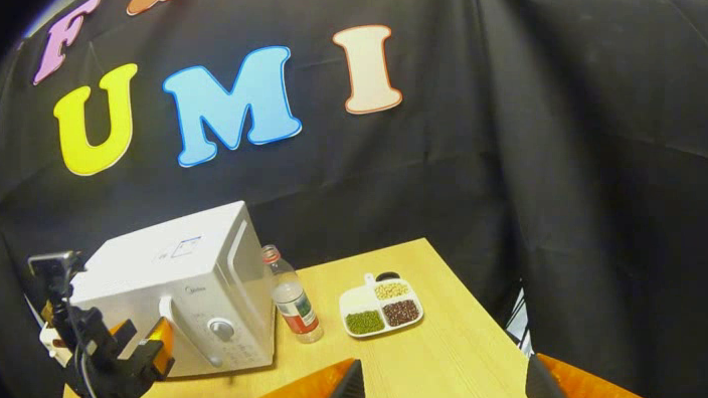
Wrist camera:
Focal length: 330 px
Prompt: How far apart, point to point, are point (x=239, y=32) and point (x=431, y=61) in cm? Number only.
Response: 57.2

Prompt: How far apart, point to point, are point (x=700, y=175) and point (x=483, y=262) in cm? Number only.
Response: 77.9

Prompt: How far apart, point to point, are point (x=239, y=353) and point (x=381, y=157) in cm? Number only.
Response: 67.2

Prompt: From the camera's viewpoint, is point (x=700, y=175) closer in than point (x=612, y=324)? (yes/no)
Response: Yes

